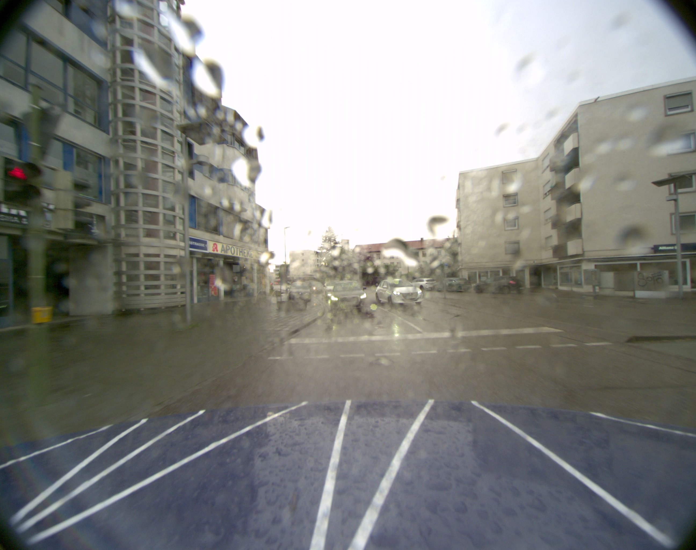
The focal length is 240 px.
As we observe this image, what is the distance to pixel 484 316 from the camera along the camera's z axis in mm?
9335

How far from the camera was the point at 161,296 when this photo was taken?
520 inches

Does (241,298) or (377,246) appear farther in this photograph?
(377,246)

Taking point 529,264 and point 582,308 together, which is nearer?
point 582,308

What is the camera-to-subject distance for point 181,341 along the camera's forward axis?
6.68m

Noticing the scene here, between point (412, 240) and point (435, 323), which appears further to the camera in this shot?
point (412, 240)

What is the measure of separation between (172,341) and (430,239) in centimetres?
6895

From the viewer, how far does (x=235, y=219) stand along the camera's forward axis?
2037 centimetres

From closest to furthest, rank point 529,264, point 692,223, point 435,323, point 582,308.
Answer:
1. point 435,323
2. point 582,308
3. point 692,223
4. point 529,264

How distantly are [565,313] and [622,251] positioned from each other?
1394 cm

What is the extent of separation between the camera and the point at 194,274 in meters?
15.8

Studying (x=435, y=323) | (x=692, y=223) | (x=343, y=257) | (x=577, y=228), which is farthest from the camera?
(x=343, y=257)

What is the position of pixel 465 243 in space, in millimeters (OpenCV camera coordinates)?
(14216, -4175, 29962)

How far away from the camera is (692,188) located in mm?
16469

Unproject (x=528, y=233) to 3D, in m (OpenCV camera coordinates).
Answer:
(20.19, -5.01, 27.52)

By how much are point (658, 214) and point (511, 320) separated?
19515 mm

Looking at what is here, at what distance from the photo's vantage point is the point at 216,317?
10747mm

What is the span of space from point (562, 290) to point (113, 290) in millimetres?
32416

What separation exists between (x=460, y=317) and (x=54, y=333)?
13733mm

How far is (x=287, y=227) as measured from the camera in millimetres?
30252

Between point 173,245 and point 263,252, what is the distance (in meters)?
12.8

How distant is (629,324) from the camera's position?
685cm

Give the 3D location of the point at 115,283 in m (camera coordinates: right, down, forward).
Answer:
(-10.46, 0.24, 10.95)
